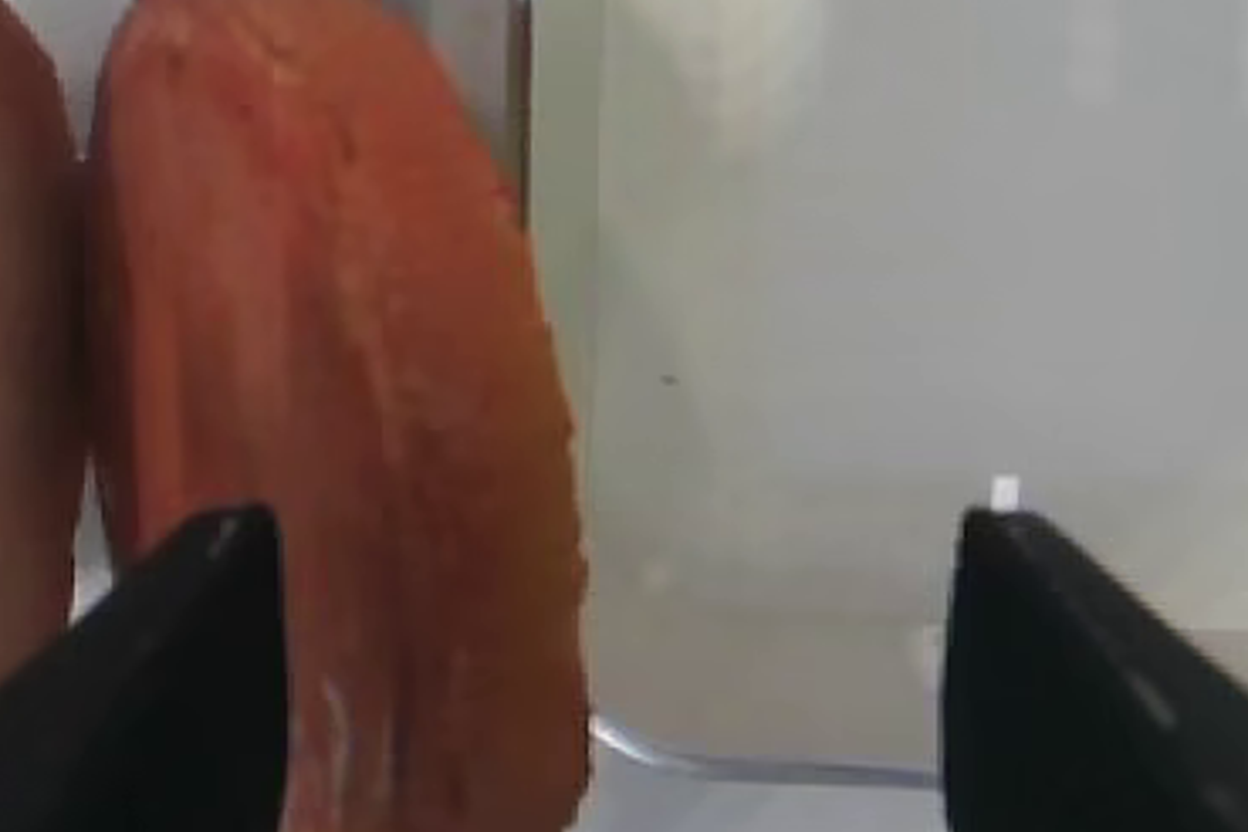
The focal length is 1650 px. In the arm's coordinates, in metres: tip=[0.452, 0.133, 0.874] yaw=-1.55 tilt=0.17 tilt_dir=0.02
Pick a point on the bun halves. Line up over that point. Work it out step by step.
Bun halves: at (55, 437)
Going straight down, the gripper lands at: (612, 499)
Gap right in the picture ≈ -0.062 m
Gap up in the picture ≈ -0.013 m (measured in the arm's xy plane; from this camera angle, the point appears above the landing spot)
Picture right, in the arm's axes = (cos(yaw), sin(yaw)) = (cos(-1.55), sin(-1.55)) = (0.021, -1.000)
Picture up, in the arm's axes = (-sin(yaw), cos(yaw)) = (1.000, 0.021)
Move = gap right × picture right + gap up × picture up = -0.062 × (0.021, -1.000) + (-0.013) × (1.000, 0.021) = (-0.014, 0.062) m
New position = tip + move = (0.452, 0.133) + (-0.014, 0.062) = (0.438, 0.195) m
Length of the move = √((-0.014)² + 0.062²) = 0.064 m
Lined up before moving (within 0.02 m)? 0.064 ≥ 0.02, so no
